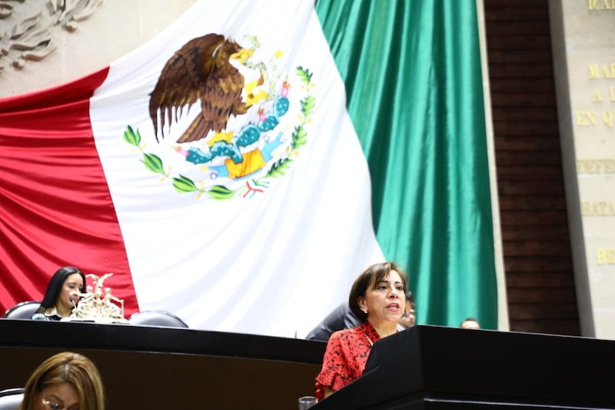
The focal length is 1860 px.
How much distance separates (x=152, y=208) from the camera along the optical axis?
539 inches

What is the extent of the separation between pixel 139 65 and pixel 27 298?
90.1 inches

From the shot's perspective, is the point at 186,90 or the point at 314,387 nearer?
the point at 314,387

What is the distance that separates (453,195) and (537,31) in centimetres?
233

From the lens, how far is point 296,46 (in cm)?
1430

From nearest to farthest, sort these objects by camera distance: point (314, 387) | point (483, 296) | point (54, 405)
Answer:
1. point (54, 405)
2. point (314, 387)
3. point (483, 296)

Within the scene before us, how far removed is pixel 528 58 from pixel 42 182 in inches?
177

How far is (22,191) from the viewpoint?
1302cm

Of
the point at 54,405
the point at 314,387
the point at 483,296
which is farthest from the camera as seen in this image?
the point at 483,296

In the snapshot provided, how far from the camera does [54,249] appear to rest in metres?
13.0

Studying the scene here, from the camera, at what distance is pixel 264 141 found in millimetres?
14180

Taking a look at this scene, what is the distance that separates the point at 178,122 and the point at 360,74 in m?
1.44

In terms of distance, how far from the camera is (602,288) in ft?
45.8

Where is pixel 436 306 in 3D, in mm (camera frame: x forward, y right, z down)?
(13594, 939, 740)

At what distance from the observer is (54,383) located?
12.4 ft

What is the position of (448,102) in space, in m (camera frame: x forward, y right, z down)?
(14.16, 1.07, -0.78)

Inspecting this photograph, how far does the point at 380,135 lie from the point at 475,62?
946 mm

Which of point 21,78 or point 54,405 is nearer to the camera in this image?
point 54,405

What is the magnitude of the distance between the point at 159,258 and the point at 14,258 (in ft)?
3.92

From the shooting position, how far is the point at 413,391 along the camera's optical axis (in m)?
3.47

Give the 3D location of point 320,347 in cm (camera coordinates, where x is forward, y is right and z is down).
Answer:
(841, 6, 64)

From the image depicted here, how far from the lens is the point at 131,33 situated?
47.8 ft
